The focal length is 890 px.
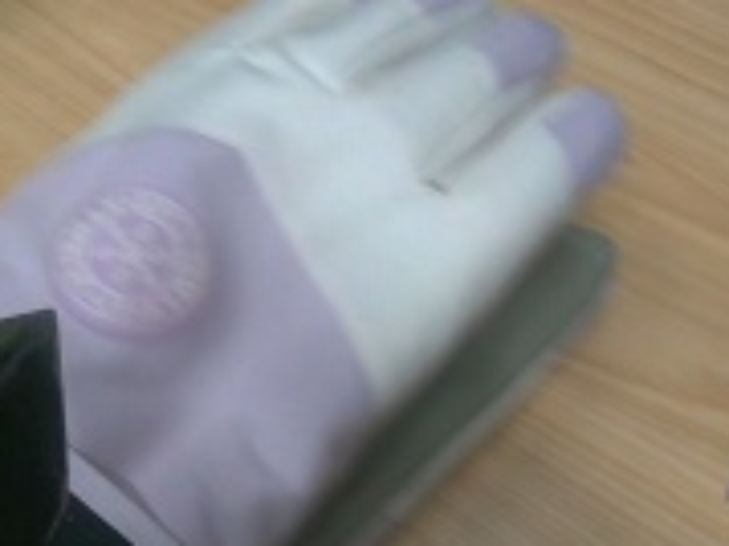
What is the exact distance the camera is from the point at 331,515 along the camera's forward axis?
181 millimetres

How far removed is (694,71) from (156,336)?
23.6 centimetres

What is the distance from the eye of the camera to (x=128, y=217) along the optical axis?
167 mm

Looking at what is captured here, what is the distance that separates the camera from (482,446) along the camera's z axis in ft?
0.72

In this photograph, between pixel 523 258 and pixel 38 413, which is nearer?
pixel 38 413

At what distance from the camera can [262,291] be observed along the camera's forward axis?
6.76 inches

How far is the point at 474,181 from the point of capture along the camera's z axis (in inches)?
7.59

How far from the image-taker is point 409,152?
191 mm

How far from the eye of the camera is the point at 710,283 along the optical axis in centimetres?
25.8

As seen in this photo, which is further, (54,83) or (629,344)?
(54,83)

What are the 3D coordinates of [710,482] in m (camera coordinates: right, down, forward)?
(0.084, 0.051, 0.217)

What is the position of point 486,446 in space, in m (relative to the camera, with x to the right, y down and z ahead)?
(0.030, 0.043, 0.220)

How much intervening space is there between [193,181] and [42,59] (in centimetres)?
17.1

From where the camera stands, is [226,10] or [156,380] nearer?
[156,380]

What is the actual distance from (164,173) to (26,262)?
0.103ft

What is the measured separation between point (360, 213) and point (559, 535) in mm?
90

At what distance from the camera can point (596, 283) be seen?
0.23 metres
